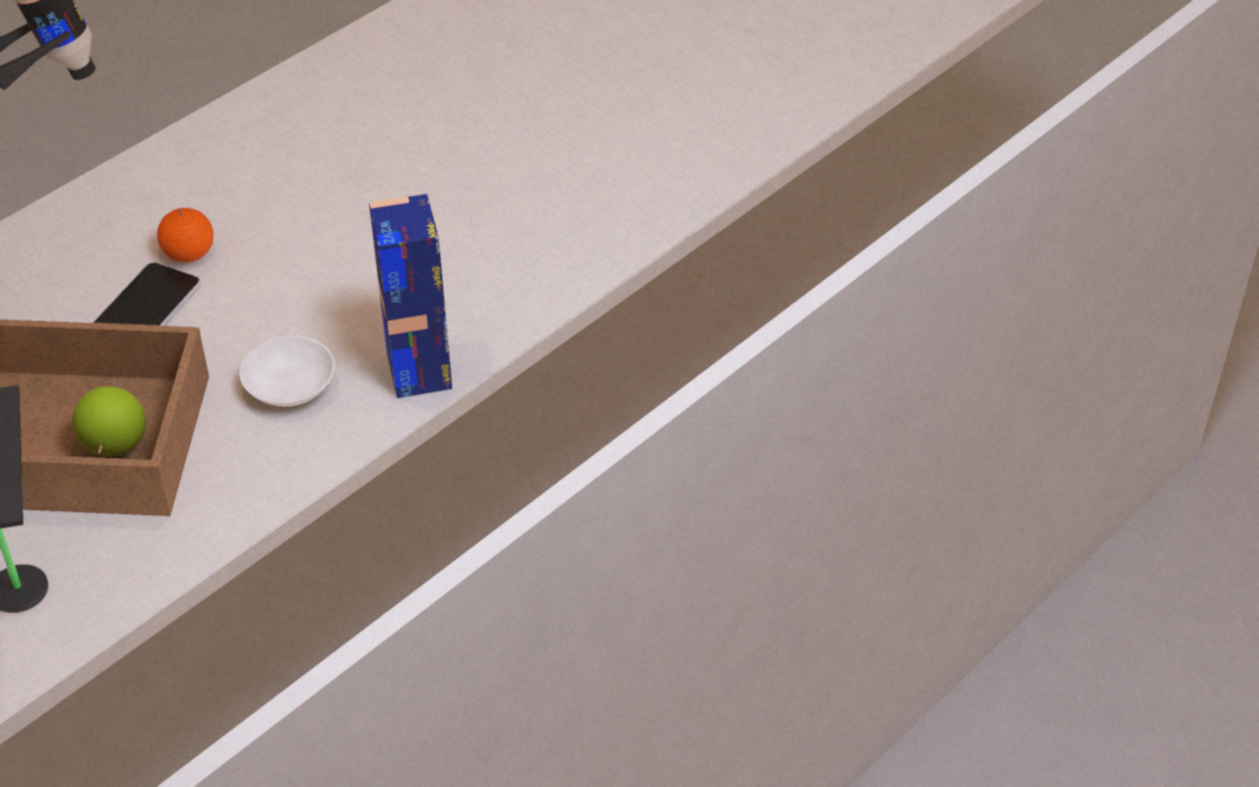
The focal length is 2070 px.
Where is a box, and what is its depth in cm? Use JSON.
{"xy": [411, 294], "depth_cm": 212.4}
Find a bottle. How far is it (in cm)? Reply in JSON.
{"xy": [54, 25], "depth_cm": 235.2}
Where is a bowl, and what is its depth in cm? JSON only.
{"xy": [287, 370], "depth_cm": 225.0}
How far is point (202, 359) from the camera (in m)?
2.214
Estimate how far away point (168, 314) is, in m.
2.306
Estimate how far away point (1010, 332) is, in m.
2.348
